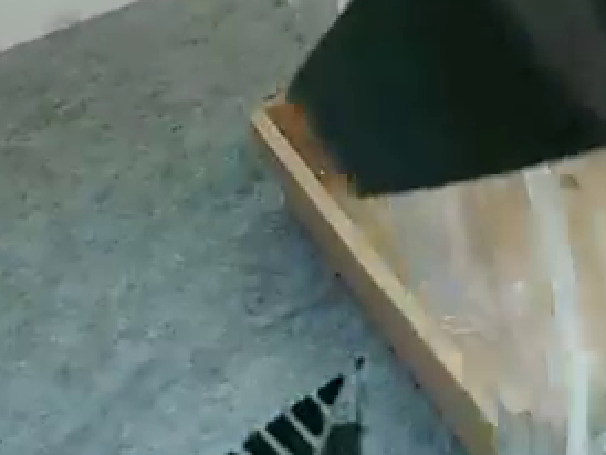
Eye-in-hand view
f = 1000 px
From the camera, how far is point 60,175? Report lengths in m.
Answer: 0.390
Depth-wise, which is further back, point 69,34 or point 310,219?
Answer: point 69,34
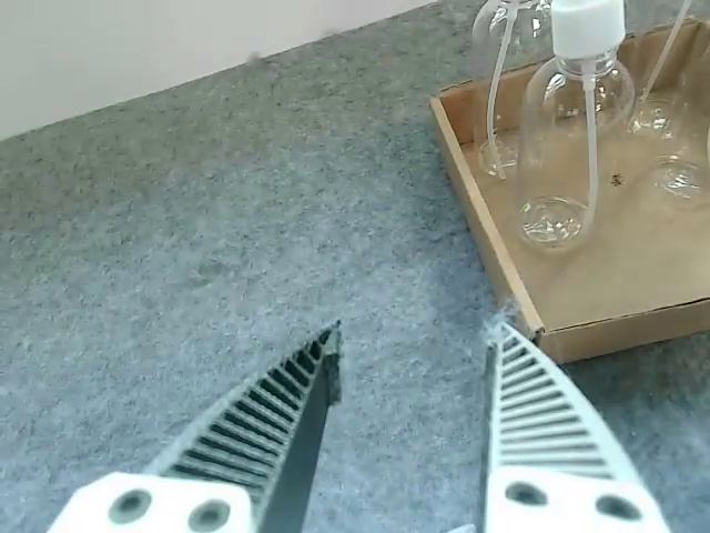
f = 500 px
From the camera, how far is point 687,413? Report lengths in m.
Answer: 0.202
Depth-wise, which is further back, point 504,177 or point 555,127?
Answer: point 504,177
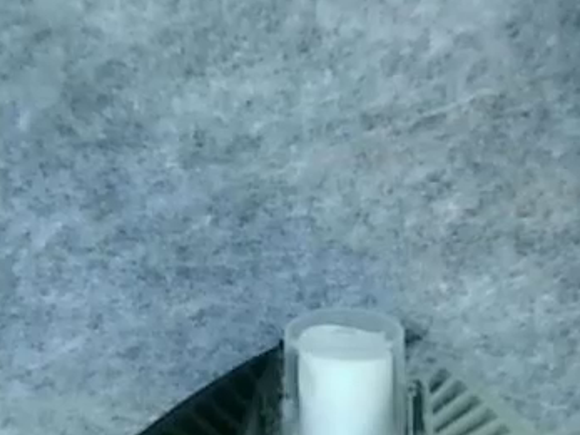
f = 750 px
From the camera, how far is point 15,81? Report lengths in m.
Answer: 0.110
